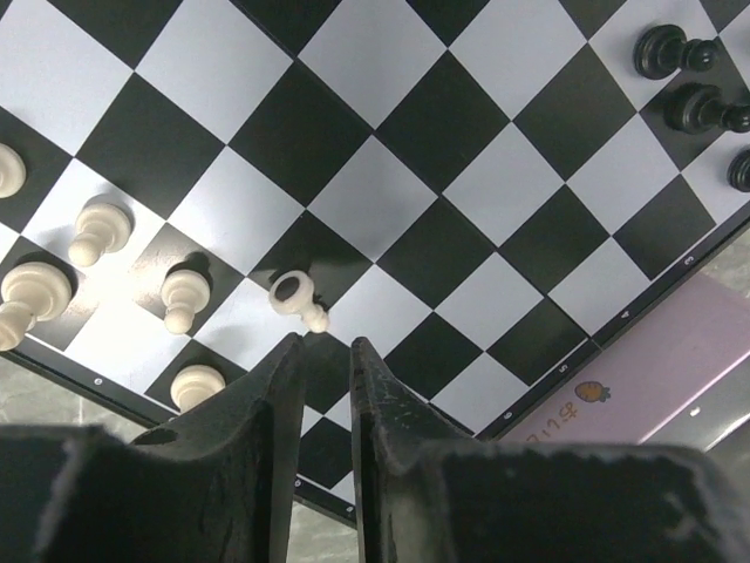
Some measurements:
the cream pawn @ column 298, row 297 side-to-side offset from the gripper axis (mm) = left by 11
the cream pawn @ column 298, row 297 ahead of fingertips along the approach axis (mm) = 26
